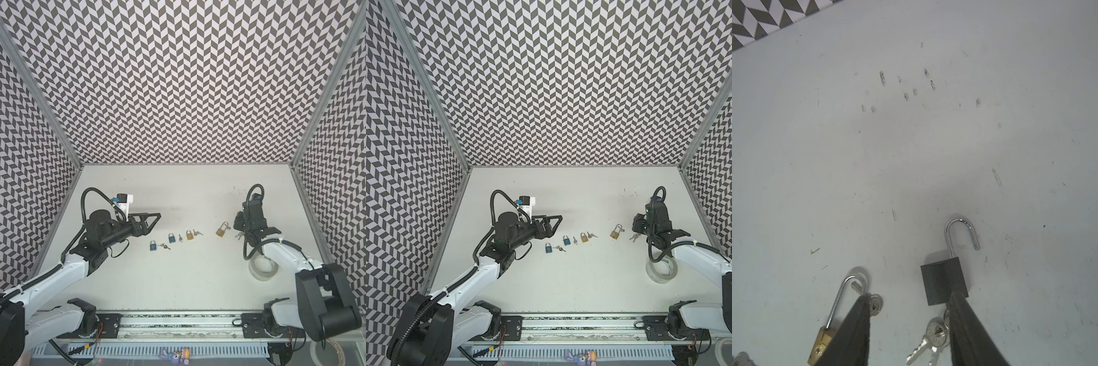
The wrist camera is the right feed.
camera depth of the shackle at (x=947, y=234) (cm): 17.4
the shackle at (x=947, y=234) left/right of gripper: right
